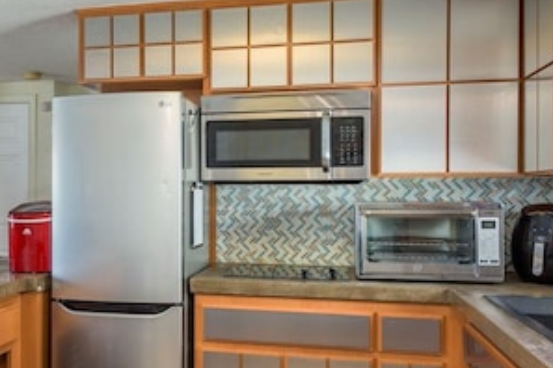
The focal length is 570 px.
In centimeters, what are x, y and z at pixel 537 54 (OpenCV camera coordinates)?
(99, -50, 243)

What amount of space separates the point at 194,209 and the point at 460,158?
3.81 feet

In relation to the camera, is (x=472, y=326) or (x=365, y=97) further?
(x=365, y=97)

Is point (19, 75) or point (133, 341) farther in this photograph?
point (19, 75)

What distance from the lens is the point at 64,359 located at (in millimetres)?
2360

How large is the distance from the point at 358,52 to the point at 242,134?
0.62 metres

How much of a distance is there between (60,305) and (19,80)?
8.79 ft

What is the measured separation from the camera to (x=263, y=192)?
2975mm

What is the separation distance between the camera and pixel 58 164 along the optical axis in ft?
7.87

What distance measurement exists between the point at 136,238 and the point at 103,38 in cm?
104

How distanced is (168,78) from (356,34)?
2.87 ft

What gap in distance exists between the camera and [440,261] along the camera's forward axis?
2.48m

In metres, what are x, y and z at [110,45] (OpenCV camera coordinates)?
(-0.81, -0.67, 2.70)

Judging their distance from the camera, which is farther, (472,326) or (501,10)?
(501,10)

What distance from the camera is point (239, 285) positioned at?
2388mm

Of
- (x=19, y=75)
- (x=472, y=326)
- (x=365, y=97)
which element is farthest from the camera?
(x=19, y=75)

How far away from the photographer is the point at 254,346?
2381mm

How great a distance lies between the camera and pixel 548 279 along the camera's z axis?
249 centimetres

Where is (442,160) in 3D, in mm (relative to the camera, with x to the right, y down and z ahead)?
(688, -99, 2608)

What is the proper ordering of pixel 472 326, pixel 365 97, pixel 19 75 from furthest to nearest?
pixel 19 75
pixel 365 97
pixel 472 326

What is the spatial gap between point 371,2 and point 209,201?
122cm

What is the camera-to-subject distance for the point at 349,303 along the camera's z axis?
236cm

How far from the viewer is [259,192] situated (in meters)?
2.98
